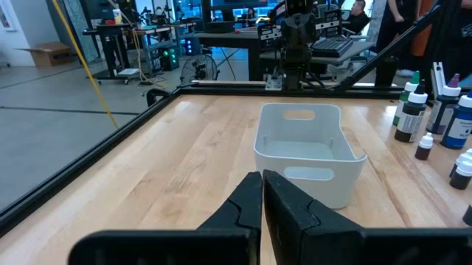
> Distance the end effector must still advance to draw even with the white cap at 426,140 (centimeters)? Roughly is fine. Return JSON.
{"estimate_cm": 28}
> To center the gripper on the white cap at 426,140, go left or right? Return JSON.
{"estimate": "right"}
